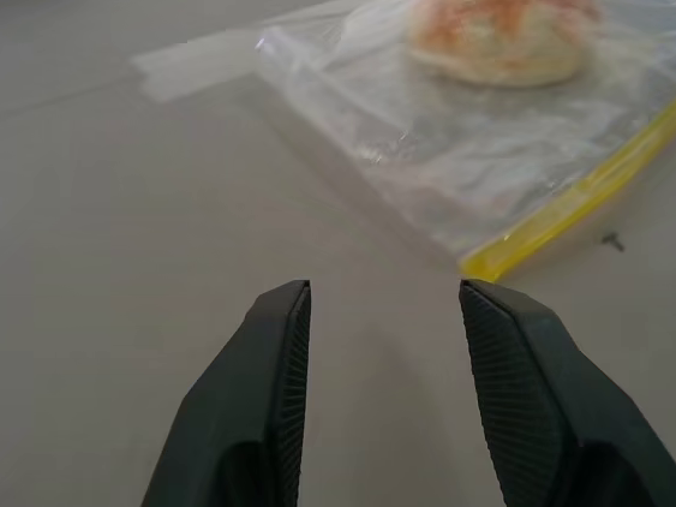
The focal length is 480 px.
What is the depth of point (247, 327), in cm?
7.6
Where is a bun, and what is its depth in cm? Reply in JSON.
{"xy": [513, 29], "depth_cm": 24.0}
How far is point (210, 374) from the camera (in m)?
0.067
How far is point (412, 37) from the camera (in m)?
0.244
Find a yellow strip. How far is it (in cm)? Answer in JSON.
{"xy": [566, 209], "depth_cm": 16.5}
